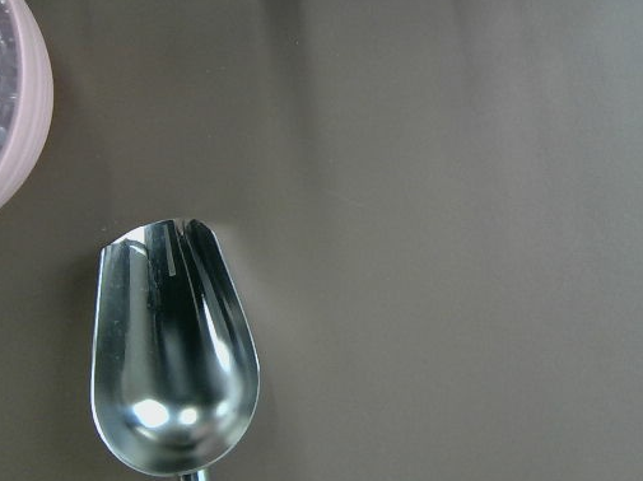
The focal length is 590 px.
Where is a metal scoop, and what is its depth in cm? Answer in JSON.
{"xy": [173, 363], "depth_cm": 35.0}
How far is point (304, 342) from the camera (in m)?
0.379
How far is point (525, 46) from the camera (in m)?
0.388
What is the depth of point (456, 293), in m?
0.383
